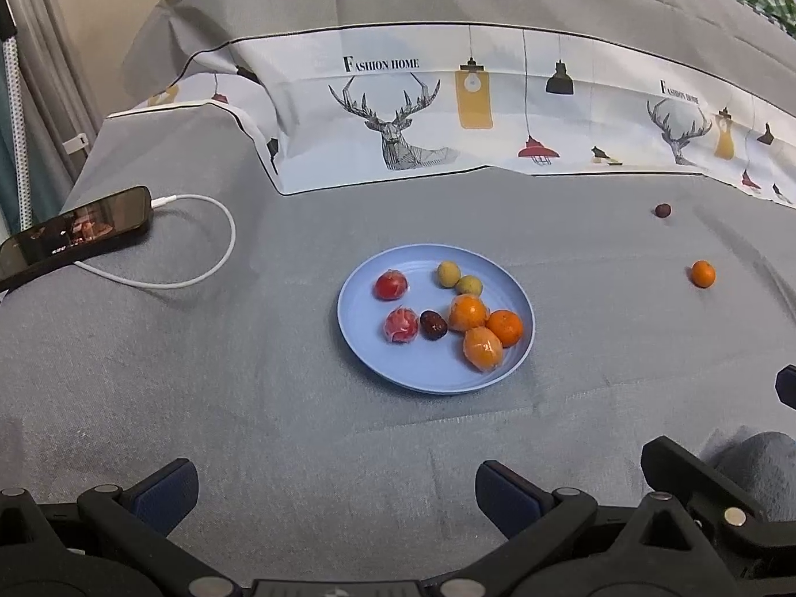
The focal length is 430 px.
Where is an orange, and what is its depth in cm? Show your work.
Position in the image: (503, 322)
Endpoints: (494, 311), (519, 341)
Span in pixels = sqrt((519 - 494)**2 + (341 - 311)**2) = 39 px
True span ~ 3.8 cm
Depth = focal length * true span / span in pixels = 430 * 3.8 / 39 = 41.9 cm
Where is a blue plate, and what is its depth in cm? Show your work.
Position in the image: (427, 367)
Endpoints: (338, 319), (534, 319)
Span in pixels = 534 - 338 = 196 px
True span ~ 19.9 cm
Depth = focal length * true span / span in pixels = 430 * 19.9 / 196 = 43.7 cm
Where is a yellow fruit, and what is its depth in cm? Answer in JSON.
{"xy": [449, 273], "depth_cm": 44.9}
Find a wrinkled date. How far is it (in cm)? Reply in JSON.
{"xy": [433, 325], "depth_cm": 40.9}
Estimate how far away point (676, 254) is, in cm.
46.6
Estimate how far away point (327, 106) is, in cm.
61.2
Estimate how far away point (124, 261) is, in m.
0.30
